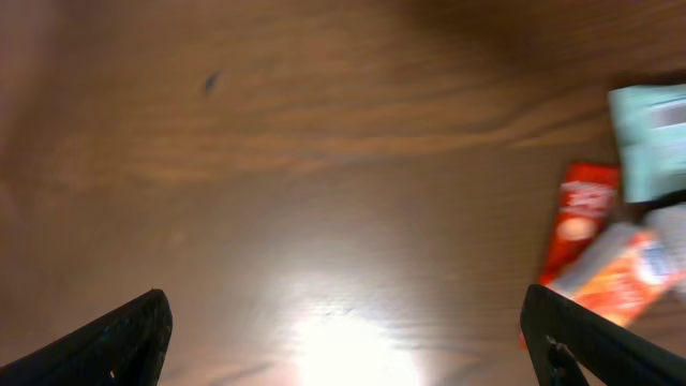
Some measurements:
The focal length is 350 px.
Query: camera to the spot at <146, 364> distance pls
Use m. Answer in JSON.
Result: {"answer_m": 0.084}
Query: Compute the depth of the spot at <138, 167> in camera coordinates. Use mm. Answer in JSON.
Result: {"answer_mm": 327}
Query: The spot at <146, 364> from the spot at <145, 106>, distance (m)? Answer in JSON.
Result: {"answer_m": 0.299}
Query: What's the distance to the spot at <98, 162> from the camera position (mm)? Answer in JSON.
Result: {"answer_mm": 333}
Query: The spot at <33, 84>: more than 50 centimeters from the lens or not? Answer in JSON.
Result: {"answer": false}
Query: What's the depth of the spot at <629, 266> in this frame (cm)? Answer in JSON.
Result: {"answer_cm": 23.8}
